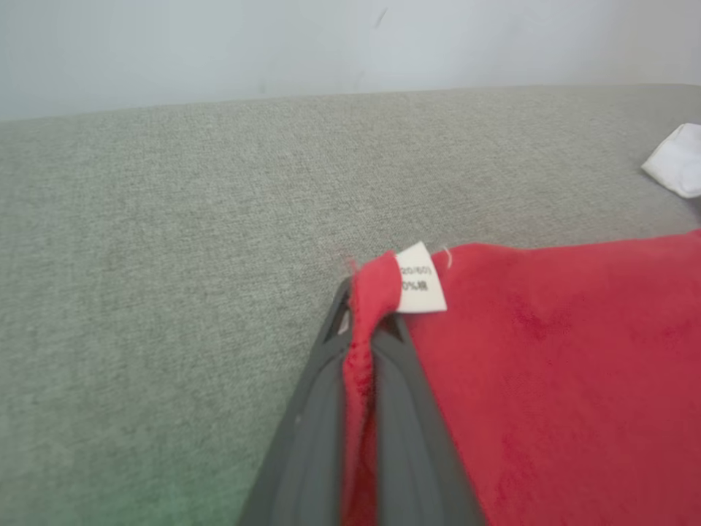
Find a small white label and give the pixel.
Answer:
[421, 279]

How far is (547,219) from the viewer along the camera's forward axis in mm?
175

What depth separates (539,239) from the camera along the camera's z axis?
0.163m

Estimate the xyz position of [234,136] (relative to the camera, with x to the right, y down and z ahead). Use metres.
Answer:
(-0.063, -0.068, 0.194)

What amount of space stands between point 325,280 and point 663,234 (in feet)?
0.581

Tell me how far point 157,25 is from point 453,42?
0.310m

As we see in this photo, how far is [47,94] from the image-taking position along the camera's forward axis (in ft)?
0.997

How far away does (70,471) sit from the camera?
8.2 centimetres

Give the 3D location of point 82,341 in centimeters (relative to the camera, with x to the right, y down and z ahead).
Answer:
(-8.0, 2.3, 10.3)

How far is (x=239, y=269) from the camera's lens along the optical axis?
130 millimetres

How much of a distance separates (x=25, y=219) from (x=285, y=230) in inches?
3.87

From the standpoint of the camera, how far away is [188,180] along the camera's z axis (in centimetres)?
16.1

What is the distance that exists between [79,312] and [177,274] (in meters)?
0.031

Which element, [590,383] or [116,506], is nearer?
[116,506]

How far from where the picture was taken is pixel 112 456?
85mm

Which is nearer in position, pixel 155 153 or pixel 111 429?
pixel 111 429

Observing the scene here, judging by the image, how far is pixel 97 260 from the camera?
0.124m

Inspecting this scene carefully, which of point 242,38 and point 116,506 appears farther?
point 242,38
